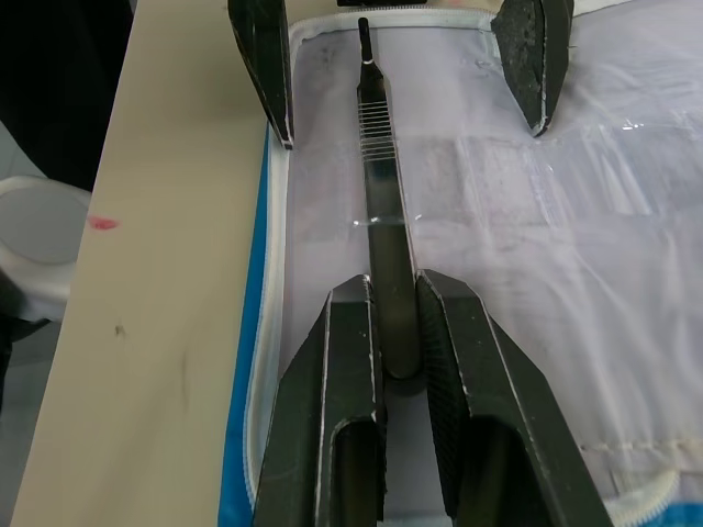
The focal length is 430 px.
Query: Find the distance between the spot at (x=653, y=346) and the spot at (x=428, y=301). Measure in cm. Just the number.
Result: 5.4
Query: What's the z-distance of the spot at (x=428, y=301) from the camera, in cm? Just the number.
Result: 9.2
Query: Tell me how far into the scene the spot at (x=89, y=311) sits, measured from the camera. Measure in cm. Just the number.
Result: 11.4
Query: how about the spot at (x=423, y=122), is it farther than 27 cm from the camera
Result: no
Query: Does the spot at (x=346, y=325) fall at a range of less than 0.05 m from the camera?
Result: no
